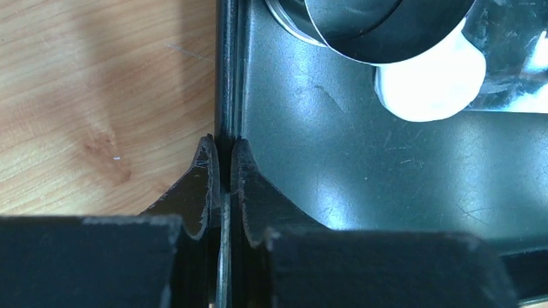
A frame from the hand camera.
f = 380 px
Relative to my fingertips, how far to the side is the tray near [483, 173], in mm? 135 millimetres to the right
